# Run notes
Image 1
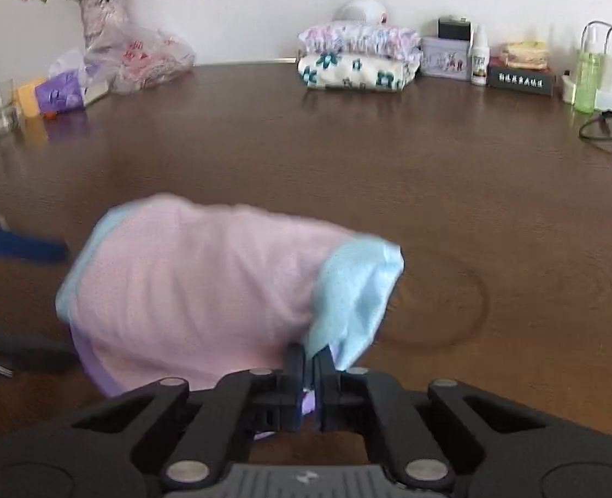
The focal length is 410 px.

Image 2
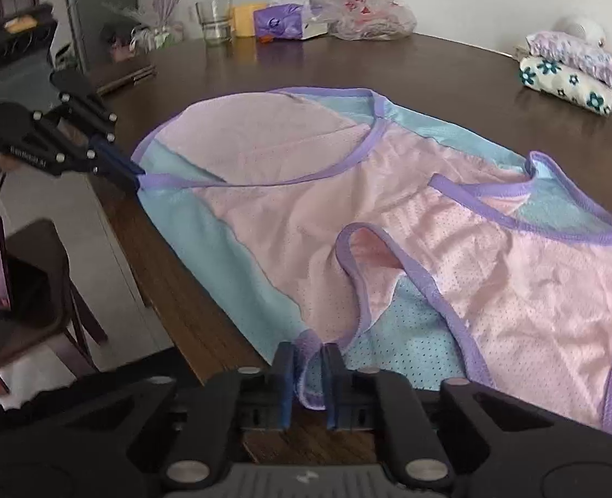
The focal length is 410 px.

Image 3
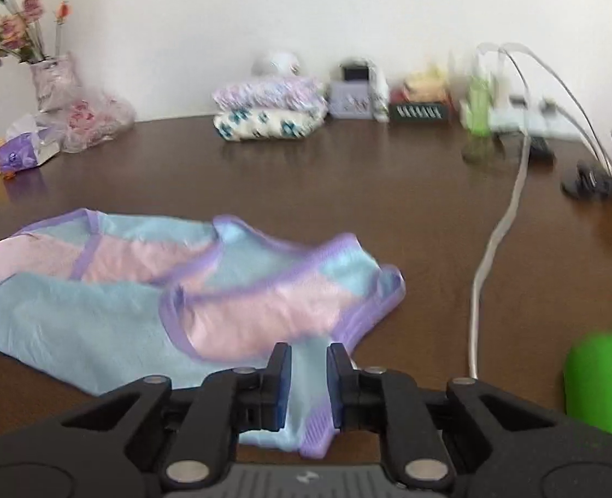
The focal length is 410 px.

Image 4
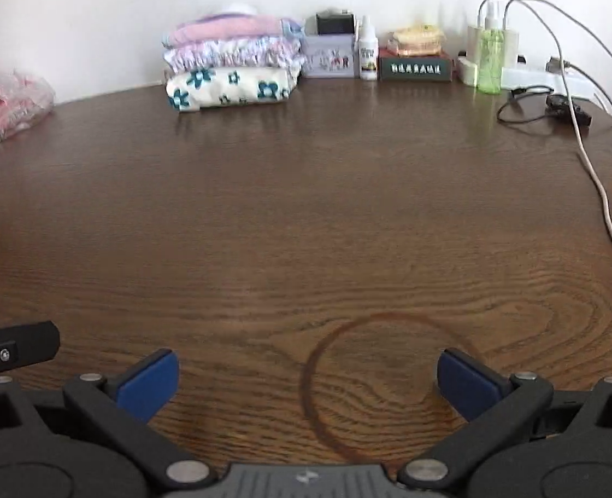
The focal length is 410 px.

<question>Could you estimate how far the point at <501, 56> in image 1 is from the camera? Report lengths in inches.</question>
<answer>21.9 inches</answer>
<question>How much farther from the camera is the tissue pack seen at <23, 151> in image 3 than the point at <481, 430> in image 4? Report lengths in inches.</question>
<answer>26.2 inches</answer>
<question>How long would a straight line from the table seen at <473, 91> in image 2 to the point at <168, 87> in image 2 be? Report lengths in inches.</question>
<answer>18.1 inches</answer>
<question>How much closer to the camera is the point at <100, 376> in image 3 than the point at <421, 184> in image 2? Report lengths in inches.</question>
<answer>2.8 inches</answer>
